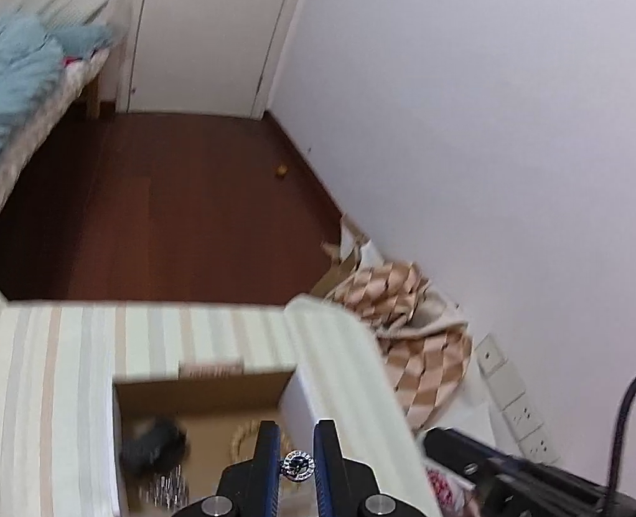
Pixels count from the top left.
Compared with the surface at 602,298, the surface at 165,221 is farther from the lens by 713 mm.
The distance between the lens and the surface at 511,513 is 104 mm.
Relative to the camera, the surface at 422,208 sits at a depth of 1131 mm.
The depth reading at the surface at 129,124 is 1913 mm.
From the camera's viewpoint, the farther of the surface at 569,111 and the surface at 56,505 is the surface at 569,111.
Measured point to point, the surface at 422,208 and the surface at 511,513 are 1083 mm apart.
